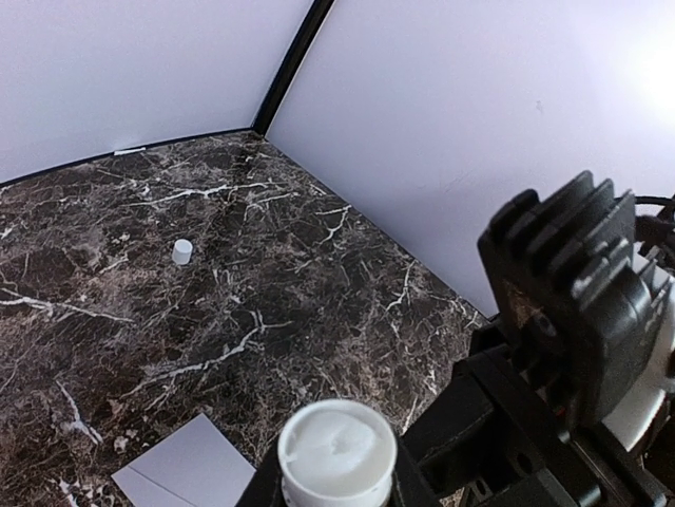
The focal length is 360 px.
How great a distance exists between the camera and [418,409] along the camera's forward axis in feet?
1.441

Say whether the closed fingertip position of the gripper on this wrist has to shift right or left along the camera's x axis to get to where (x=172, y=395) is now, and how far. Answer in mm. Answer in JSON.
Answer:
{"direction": "left", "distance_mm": 151}

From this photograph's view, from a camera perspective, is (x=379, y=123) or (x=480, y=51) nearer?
(x=480, y=51)

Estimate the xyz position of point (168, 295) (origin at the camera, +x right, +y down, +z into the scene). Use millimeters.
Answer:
(-184, 46, 386)

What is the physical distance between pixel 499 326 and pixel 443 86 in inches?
25.46

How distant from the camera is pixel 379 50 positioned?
674mm

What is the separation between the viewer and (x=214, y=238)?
1.605 feet

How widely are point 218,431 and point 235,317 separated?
0.472 ft

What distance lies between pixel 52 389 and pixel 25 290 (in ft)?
0.382

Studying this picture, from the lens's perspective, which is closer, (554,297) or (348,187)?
(554,297)

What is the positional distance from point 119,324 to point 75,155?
1.094 ft

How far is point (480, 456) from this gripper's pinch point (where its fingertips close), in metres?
0.053

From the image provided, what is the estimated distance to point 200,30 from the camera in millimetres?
508

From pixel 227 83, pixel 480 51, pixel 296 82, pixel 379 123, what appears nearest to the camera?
pixel 480 51

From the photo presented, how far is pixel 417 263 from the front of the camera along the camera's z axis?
714 millimetres

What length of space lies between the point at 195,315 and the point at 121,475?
0.645 feet

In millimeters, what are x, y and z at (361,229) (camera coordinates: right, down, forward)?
(63, -49, 702)

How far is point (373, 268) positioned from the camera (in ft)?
2.054

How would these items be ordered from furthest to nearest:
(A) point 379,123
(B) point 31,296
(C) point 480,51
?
(A) point 379,123
(C) point 480,51
(B) point 31,296

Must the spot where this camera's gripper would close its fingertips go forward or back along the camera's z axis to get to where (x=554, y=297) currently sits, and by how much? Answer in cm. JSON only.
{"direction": "back", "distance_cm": 3.2}

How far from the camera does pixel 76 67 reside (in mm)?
368

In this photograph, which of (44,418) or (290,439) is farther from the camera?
(44,418)

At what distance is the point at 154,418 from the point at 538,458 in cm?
30.9

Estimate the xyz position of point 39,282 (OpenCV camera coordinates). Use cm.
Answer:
(-31.0, 2.9, 30.2)

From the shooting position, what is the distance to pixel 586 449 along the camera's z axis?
8.2 centimetres

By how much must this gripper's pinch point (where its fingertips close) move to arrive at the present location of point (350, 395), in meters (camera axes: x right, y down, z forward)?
(0.024, 0.113, 0.317)

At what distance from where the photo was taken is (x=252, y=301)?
44.3 centimetres
